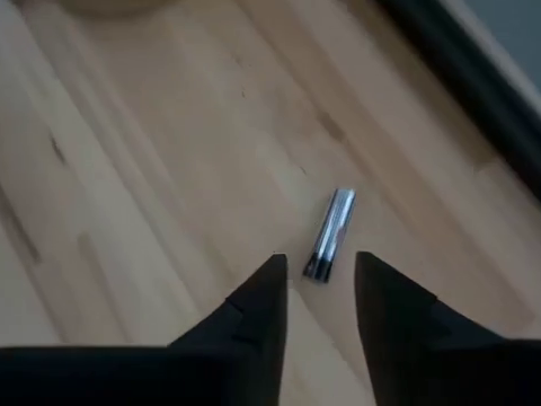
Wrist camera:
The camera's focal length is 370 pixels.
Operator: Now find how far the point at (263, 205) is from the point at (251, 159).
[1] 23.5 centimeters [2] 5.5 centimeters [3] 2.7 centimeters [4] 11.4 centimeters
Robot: 3
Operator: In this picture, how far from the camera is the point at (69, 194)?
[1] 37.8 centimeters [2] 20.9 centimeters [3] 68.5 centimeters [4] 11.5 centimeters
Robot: 2
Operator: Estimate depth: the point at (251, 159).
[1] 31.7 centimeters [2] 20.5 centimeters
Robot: 2
